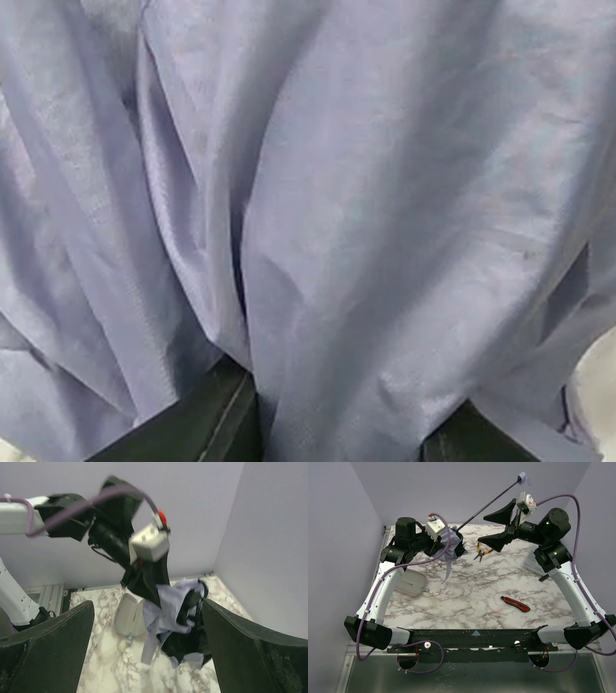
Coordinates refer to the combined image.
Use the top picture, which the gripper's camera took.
farther from camera (the point at [437, 441] vs the point at [61, 205]): point at [61, 205]
sensor-to-point at [9, 180] distance (metres): 0.132
closer one (the point at [36, 235], the umbrella at [386, 138]): umbrella at [386, 138]
true distance the point at [36, 235] to the umbrella at [386, 138] (metres): 0.069
depth to the point at [329, 368] (metres): 0.100
the point at [239, 430] camera distance (metres): 0.100
3D dist the point at [504, 49] to the point at [9, 180] (metres): 0.083
